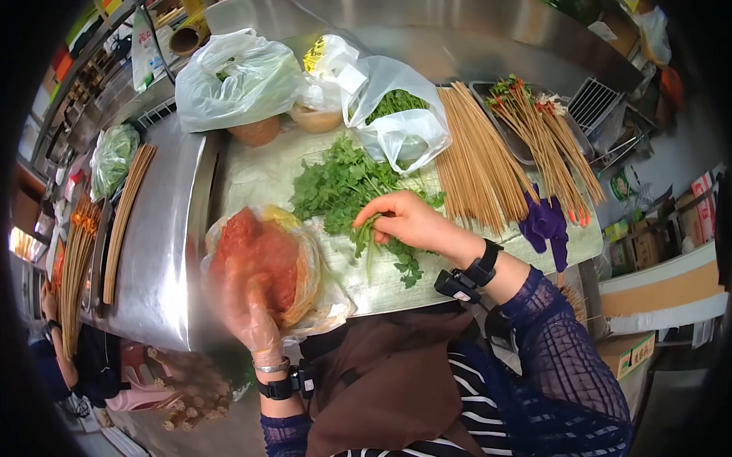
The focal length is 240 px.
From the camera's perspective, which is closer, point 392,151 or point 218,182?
point 392,151

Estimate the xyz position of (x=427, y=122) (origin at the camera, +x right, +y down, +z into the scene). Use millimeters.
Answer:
(110, -192, 392)

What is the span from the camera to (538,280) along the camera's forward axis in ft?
0.819

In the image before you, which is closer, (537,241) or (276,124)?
(537,241)

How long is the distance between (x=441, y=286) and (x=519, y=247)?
0.240 meters

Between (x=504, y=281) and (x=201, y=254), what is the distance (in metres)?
0.484

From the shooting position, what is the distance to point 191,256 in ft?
1.078

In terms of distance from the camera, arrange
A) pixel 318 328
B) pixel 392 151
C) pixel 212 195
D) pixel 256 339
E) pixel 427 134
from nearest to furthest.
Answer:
pixel 256 339
pixel 318 328
pixel 427 134
pixel 392 151
pixel 212 195

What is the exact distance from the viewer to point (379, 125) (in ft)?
1.369

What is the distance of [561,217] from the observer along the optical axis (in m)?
0.397

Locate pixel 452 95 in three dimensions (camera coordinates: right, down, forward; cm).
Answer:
(23.0, -35.8, 53.5)

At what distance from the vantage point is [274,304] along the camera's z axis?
1.114 feet

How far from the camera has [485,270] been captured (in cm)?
27.1

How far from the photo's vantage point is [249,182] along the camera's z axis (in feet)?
1.572

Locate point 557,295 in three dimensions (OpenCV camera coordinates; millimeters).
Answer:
(268, 93, 244)

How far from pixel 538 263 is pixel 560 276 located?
6.8 cm

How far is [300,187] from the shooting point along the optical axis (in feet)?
1.392

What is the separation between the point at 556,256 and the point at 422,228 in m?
0.368

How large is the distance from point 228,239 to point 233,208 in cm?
13.2

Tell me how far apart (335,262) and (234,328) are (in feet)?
0.670

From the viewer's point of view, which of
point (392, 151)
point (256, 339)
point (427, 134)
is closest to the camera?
point (256, 339)

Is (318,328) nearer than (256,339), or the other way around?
(256,339)

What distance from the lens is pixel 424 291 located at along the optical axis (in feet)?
1.311
